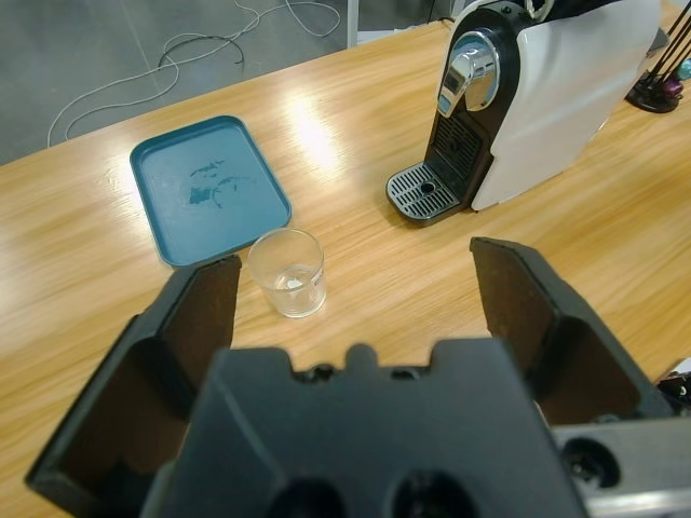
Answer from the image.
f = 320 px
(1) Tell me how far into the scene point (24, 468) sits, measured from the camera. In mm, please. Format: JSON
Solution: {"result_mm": 297}
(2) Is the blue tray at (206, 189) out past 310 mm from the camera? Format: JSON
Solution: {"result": true}
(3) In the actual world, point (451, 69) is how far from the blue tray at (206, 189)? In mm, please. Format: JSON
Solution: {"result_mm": 338}
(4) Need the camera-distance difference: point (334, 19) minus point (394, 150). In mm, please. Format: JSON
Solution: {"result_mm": 1498}
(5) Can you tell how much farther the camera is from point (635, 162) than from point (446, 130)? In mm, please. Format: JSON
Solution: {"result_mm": 109}
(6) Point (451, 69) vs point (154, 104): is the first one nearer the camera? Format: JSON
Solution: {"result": true}
